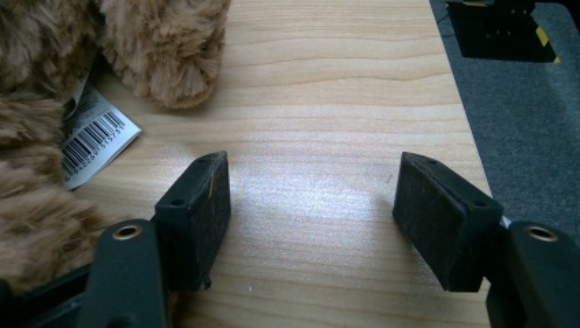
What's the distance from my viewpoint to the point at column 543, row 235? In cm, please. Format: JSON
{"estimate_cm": 6.2}
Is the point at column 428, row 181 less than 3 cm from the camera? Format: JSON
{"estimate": false}
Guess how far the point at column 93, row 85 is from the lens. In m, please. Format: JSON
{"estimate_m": 0.134}
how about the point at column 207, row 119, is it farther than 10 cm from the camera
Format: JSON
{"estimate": true}
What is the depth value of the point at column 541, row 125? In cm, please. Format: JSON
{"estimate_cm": 88.3}
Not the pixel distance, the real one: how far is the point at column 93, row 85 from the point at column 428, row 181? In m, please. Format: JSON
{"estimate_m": 0.143}
